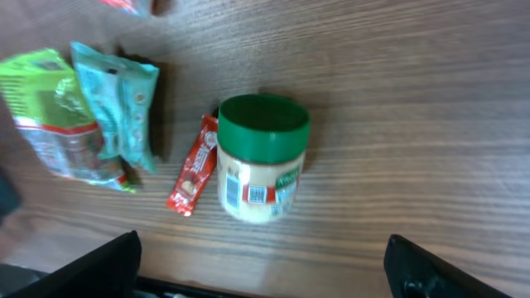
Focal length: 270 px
Prompt: How much further along its pointing direction must the tool tip go to reach the level of the green snack bag seen at [117, 79]?
Response: 15.8 centimetres

Prompt: How much further along its pointing direction must the tool tip go to reach the level of the red packet seen at [201, 160]?
Response: 16.4 centimetres

Prompt: How much further along its pointing direction must the tool tip go to reach the level of the green-lidded jar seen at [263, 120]?
Response: 9.6 centimetres

